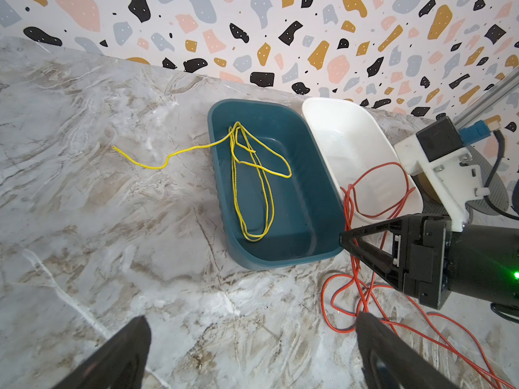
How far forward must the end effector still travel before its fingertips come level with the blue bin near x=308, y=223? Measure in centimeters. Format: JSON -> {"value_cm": 23.1}
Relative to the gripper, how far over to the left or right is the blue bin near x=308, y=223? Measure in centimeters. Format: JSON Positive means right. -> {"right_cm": 8.9}
